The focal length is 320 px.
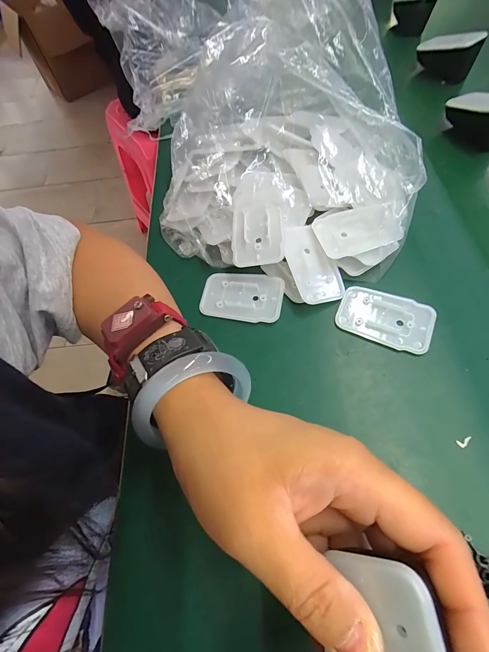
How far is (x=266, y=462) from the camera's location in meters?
0.120

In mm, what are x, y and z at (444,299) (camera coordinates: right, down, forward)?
(157, -21, 251)

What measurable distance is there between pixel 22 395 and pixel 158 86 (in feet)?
1.508

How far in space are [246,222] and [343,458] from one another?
0.209 m

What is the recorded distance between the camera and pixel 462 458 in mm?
199

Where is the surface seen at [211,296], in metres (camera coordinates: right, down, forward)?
(-0.028, -0.026, 0.276)

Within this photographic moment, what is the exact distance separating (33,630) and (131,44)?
603mm

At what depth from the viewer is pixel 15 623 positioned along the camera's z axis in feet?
0.426

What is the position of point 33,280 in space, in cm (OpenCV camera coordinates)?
(-13.5, -2.9, 20.4)

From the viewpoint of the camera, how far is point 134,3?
437 mm

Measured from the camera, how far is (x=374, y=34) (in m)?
0.331

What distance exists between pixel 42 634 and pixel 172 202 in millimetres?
310

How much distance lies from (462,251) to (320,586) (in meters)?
0.276

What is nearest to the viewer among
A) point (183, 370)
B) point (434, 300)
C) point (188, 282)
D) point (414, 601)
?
point (414, 601)

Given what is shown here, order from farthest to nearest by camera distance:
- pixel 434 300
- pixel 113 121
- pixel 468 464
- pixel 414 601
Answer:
1. pixel 113 121
2. pixel 434 300
3. pixel 468 464
4. pixel 414 601

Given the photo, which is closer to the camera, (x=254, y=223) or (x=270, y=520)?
(x=270, y=520)

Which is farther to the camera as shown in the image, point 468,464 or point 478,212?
point 478,212

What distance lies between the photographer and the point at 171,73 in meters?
0.445

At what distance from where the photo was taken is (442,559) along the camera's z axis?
103 millimetres

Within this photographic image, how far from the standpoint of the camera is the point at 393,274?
0.870 feet

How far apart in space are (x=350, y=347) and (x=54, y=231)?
0.236 metres

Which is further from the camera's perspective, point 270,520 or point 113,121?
point 113,121

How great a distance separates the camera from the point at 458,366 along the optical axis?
22.7cm
